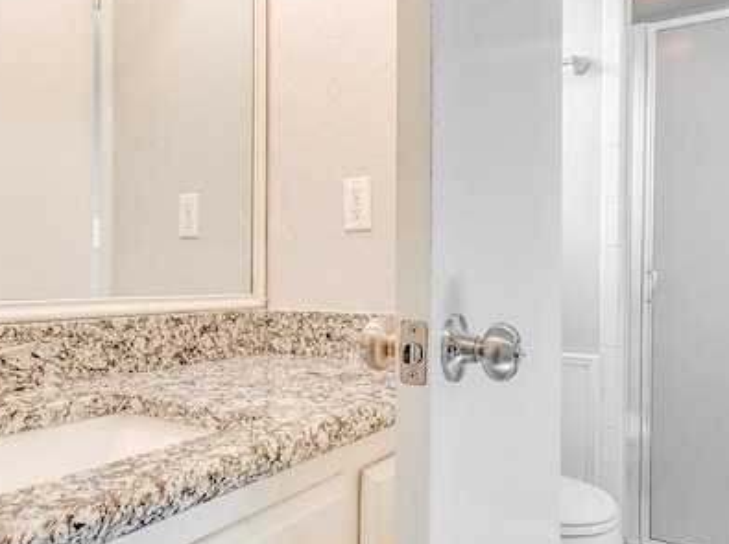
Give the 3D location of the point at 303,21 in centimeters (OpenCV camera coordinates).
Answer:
(-14, -58, 143)

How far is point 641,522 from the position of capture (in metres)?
1.92

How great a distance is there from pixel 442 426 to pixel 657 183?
69.9 inches

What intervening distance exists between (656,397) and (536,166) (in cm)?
153

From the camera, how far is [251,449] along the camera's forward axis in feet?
2.10

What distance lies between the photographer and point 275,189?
1.47 m

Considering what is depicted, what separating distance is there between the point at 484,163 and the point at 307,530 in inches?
18.3

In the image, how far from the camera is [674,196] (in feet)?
6.67

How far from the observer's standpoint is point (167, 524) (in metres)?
0.55

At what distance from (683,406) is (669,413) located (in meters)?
0.05

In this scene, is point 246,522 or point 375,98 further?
point 375,98

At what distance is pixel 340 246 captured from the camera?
1370mm

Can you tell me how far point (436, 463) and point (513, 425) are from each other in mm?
251

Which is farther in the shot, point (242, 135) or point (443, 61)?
point (242, 135)

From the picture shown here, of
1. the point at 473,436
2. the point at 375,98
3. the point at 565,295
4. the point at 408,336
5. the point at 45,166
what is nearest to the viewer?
the point at 408,336

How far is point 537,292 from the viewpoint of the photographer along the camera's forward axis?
88cm

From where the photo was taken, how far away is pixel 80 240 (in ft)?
3.70

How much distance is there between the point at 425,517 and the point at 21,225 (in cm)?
85

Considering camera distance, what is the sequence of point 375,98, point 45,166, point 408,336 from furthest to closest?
point 375,98 > point 45,166 > point 408,336

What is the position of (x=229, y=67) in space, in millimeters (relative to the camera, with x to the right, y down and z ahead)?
(-314, -476, 1430)

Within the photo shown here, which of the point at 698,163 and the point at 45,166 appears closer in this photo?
the point at 45,166

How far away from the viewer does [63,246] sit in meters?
1.10

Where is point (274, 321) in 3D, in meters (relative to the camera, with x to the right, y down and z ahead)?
(-0.21, 0.12, 1.44)
